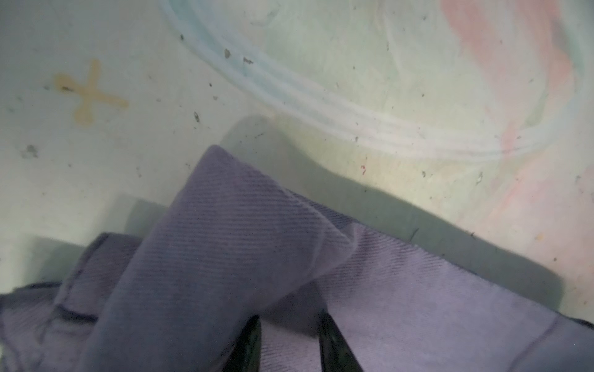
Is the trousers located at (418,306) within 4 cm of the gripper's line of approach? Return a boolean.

false

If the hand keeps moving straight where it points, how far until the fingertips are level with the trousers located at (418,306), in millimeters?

roughly 14 mm

